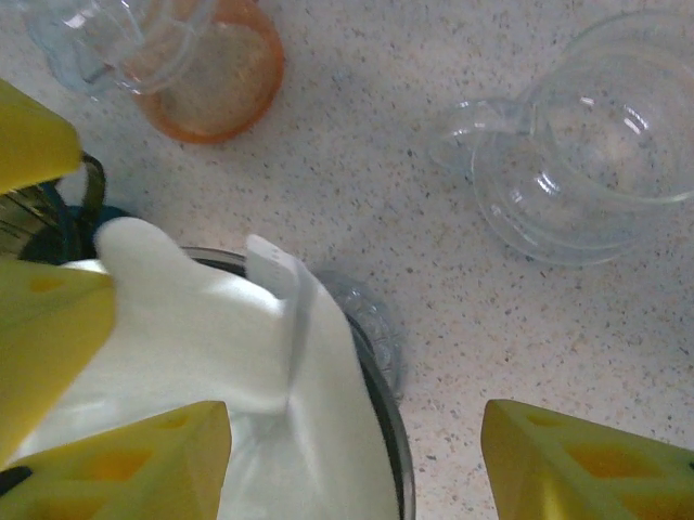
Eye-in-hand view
### Depth difference? the spot at (554, 65) vs. the spot at (104, 243).
1. 7 in 2. 4 in 3. 2 in 4. 1 in
1

### how far away is the spot at (150, 86) from the camera in this shot
1. 4 in 2. 8 in
2

### What is the depth value of the spot at (632, 150)?
1. 6 in 2. 10 in
2

### Checking: how far is the spot at (179, 310) from my camera right now? A rough figure will do.
4 in

### How far is it from the spot at (632, 150) over to the spot at (104, 243)?
1. 11 in 2. 19 in 3. 6 in
1

### Could you estimate how far the spot at (238, 306) is from the camera?
1. 6 in 2. 15 in 3. 3 in 4. 9 in
3

### What distance separates the spot at (488, 70) from the camera?
1. 5 in 2. 11 in 3. 1 in 4. 2 in
2

### What distance separates the spot at (150, 86) from the spot at (488, 70)?
1. 12 in 2. 8 in
2

